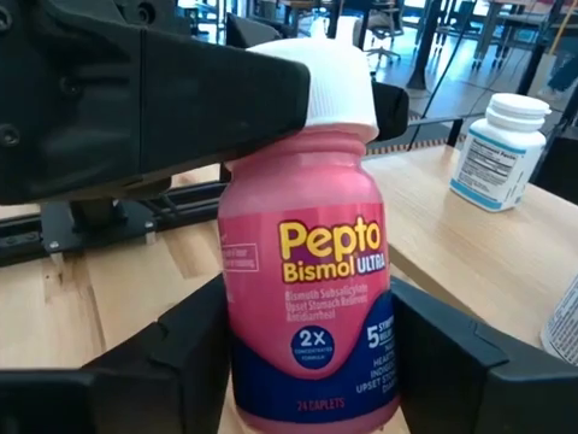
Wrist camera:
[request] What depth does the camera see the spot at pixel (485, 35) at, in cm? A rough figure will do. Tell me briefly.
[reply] About 354 centimetres.
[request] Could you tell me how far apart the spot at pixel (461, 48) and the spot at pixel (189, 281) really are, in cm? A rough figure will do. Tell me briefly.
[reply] Close to 451 centimetres.
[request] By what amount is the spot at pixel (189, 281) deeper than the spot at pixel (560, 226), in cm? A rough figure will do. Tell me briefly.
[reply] Just about 12 centimetres.
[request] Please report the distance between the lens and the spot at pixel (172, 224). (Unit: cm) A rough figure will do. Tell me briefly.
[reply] About 51 centimetres from the camera.
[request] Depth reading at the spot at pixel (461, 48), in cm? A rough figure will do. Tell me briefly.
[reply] 411 centimetres from the camera.
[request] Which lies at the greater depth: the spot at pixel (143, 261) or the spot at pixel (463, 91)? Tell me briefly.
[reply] That would be the spot at pixel (463, 91).
